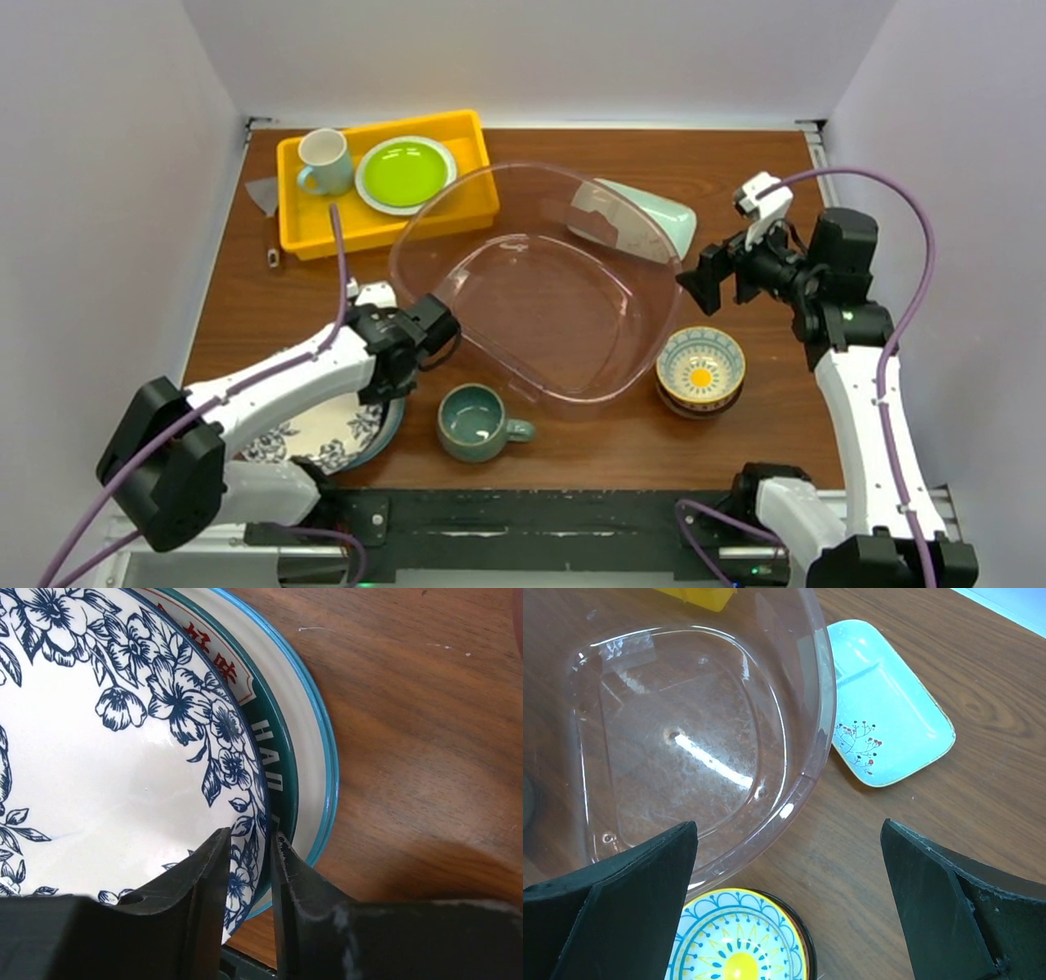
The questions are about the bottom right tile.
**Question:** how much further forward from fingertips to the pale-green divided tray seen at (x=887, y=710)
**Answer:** Roughly 24.4 cm ahead of the tips.

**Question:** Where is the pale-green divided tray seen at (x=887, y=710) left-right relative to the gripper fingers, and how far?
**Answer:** 11.9 cm to the right, roughly.

